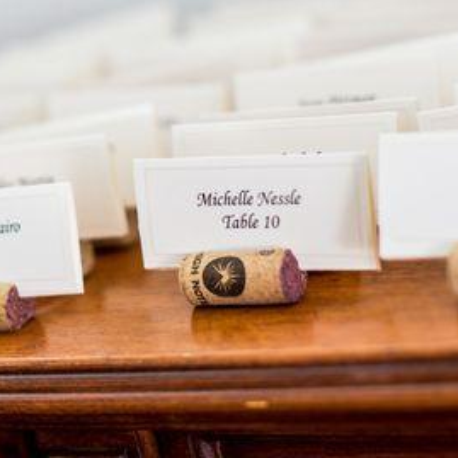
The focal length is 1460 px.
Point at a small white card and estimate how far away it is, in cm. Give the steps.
Position in the image: (257, 208)
Endpoints: (138, 205), (372, 211)
Apparent span = sqrt((372 - 138)^2 + (211 - 205)^2) = 234 px
Real span: about 8.4 cm
Distance = focal length * real span / apparent span = 1460 * 8.4 / 234 = 52.4 cm
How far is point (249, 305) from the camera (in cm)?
52.7
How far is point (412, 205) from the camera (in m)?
0.499
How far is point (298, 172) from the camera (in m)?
0.515
